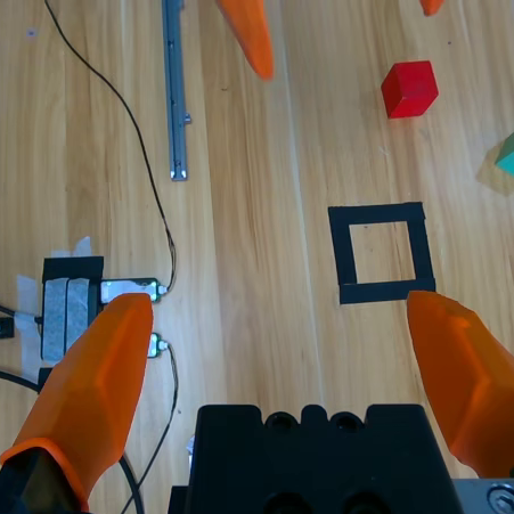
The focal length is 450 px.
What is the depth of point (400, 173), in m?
0.478
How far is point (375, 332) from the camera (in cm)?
44.7
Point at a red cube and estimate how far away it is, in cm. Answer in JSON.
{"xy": [407, 90], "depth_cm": 45.1}
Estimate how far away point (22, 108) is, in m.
0.450
